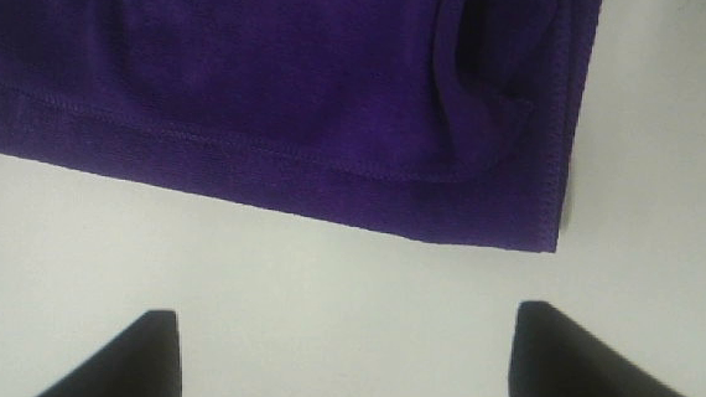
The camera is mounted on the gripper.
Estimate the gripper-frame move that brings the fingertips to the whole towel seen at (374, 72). 14 millimetres right, 34 millimetres up, 113 millimetres forward
